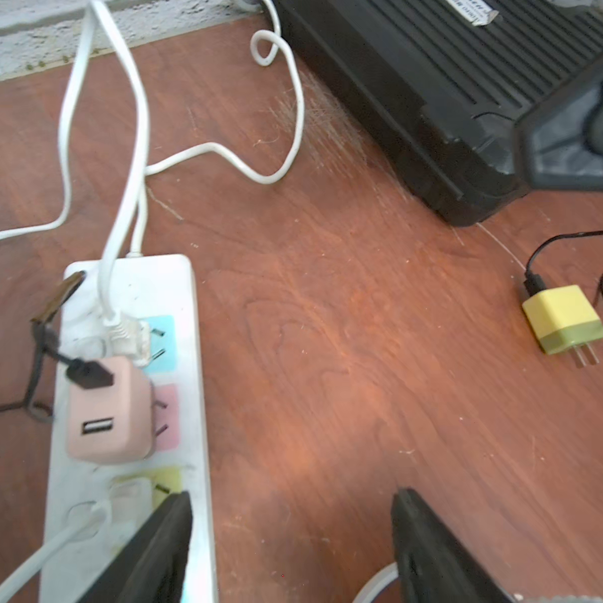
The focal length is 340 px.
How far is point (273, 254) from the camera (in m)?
0.27
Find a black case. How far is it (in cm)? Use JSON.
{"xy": [437, 82], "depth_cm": 27.2}
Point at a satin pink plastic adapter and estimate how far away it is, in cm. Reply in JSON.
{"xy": [109, 413], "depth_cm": 14.8}
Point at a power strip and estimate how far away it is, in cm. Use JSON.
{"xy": [153, 283], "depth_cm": 21.8}
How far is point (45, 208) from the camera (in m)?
0.26
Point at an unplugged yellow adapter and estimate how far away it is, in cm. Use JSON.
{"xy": [561, 315], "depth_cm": 26.3}
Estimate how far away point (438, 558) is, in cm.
6.7
